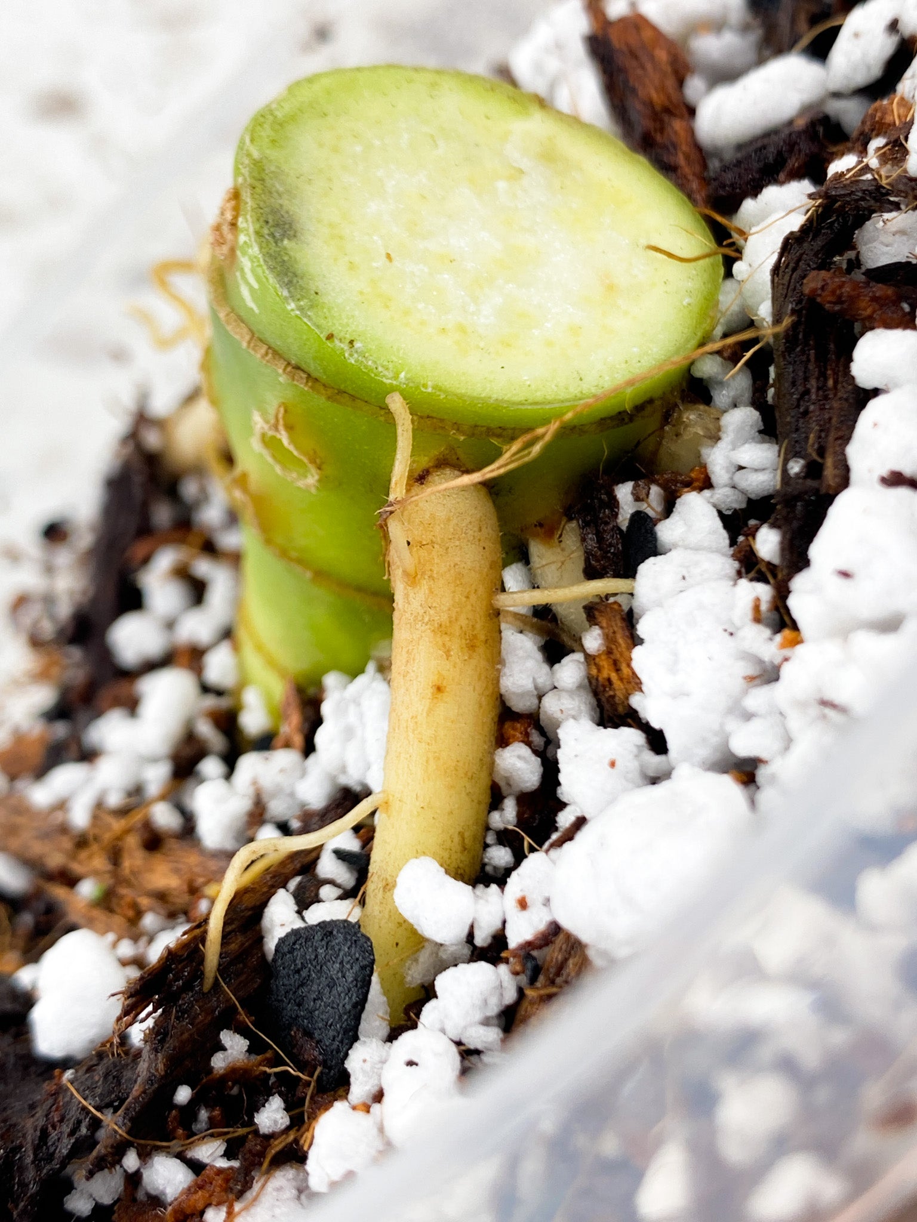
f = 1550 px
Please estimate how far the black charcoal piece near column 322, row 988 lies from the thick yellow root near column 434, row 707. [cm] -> Straight line: 1.9 centimeters.
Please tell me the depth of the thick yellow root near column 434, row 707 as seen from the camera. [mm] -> Approximately 98 millimeters.
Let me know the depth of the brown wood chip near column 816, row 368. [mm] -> It's roughly 94 millimeters from the lens.
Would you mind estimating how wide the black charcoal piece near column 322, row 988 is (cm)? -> Probably around 0.6 centimeters.
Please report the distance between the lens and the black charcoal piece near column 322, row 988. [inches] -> Depth: 3.8 inches.
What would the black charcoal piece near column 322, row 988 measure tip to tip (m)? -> Approximately 0.010 meters.
